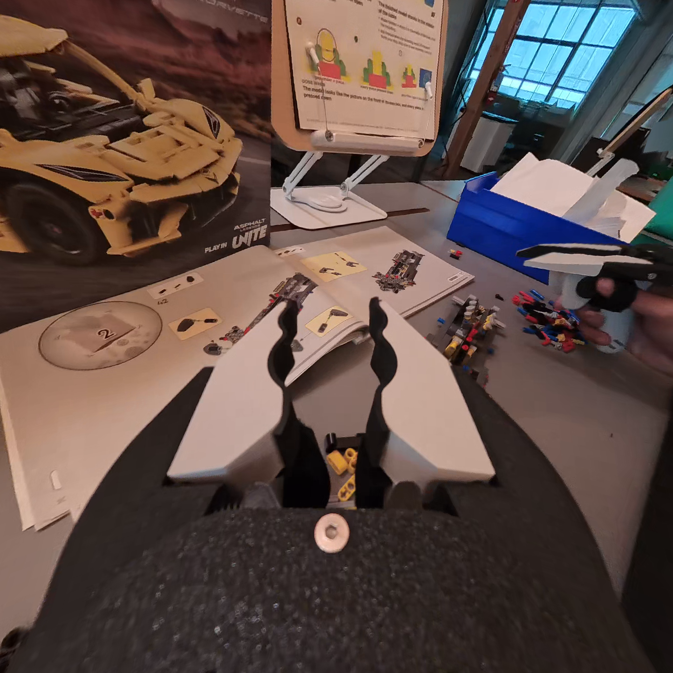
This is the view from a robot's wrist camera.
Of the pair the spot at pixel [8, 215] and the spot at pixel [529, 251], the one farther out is the spot at pixel [529, 251].
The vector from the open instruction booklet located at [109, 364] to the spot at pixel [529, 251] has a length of 442 millimetres.
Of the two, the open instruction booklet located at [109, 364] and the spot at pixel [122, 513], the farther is the open instruction booklet located at [109, 364].
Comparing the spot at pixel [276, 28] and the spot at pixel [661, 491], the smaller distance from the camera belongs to the spot at pixel [661, 491].
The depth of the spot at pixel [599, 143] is 4137 millimetres.
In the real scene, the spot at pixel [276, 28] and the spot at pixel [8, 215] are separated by 322 millimetres, point to point.
